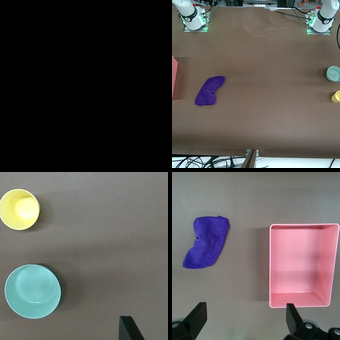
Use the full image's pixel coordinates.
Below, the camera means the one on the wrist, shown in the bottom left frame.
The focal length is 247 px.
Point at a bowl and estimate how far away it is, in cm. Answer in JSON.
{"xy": [32, 291], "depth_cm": 56.7}
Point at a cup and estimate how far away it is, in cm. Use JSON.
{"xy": [19, 208], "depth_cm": 53.6}
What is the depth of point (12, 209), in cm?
52.3
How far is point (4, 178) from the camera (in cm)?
53.6
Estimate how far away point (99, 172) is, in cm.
52.5
